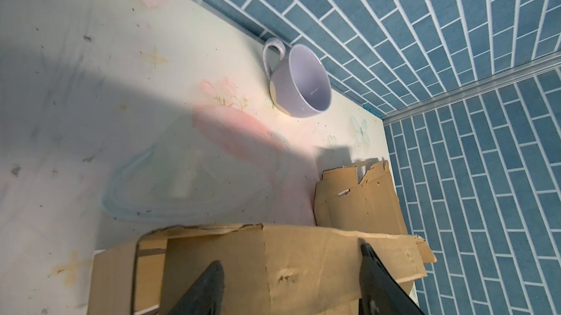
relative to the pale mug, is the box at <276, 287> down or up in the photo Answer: down
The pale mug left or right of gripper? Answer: right
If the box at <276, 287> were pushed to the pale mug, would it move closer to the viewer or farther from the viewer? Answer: farther
